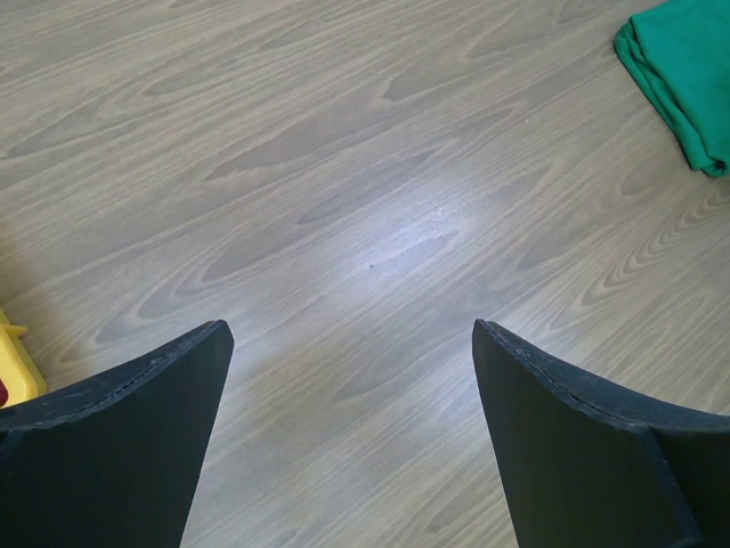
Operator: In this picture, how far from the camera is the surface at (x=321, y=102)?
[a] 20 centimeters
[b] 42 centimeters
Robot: b
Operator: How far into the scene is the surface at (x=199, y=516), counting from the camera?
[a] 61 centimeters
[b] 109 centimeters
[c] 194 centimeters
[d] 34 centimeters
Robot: d
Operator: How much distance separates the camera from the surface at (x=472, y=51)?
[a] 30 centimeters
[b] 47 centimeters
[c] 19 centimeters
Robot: b
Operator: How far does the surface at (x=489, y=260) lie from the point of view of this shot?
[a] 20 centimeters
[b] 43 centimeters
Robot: b
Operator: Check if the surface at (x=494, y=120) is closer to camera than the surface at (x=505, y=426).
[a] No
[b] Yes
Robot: a
